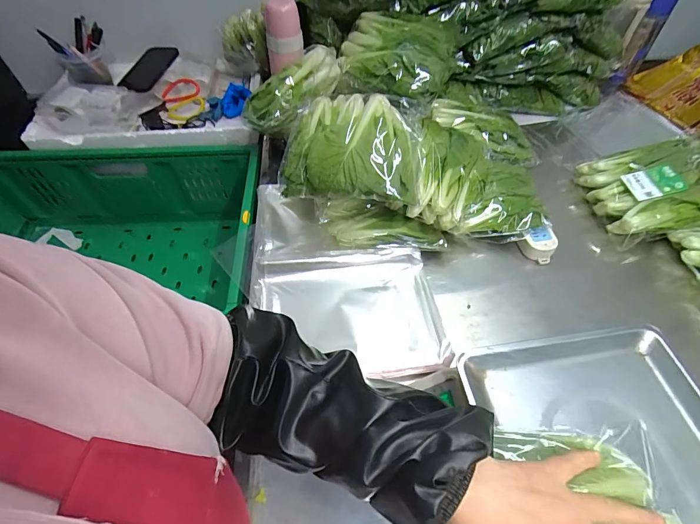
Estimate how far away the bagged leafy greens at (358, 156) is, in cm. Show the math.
Edges: (283, 159), (419, 159)
Actual size ~ 20.5 cm
Apparent size = 419 - 283 = 136 px
Focal length ~ 380 px
Distance from the camera = focal length * actual size / apparent size = 380 * 20.5 / 136 = 57.3 cm
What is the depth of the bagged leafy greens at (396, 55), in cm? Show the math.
Edges: (339, 55), (455, 55)
Actual size ~ 20.4 cm
Apparent size = 455 - 339 = 116 px
Distance from the camera = focal length * actual size / apparent size = 380 * 20.4 / 116 = 66.8 cm
